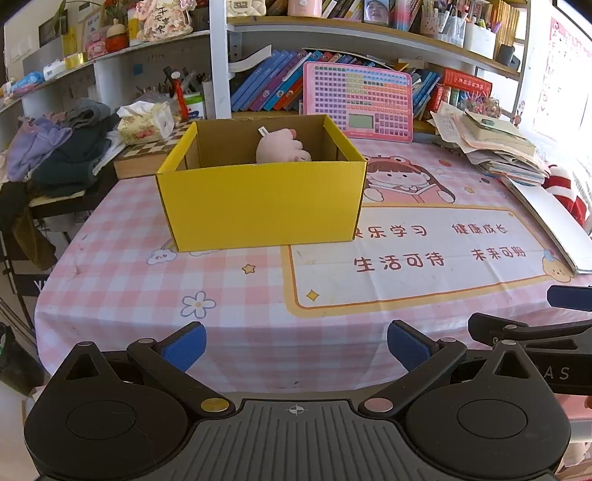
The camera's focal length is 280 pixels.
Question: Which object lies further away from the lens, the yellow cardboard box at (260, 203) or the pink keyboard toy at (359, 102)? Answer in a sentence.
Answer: Comparing how far the yellow cardboard box at (260, 203) and the pink keyboard toy at (359, 102) are from the camera, the farther is the pink keyboard toy.

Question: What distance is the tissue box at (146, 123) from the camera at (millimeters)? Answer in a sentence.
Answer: Measured from the camera, the tissue box at (146, 123) is 523 millimeters away.

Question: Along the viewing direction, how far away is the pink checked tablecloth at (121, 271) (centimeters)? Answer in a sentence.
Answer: The pink checked tablecloth at (121, 271) is at a depth of 32.5 centimeters.

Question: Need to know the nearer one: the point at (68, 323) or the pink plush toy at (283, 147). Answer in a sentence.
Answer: Of the point at (68, 323) and the pink plush toy at (283, 147), the camera is closer to the point at (68, 323).

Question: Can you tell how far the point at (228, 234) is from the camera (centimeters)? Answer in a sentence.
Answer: The camera is separated from the point at (228, 234) by 34.5 centimeters.

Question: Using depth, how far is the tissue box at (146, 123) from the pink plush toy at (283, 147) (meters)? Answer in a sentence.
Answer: A string stretched from the tissue box at (146, 123) to the pink plush toy at (283, 147) would measure 0.347 meters.

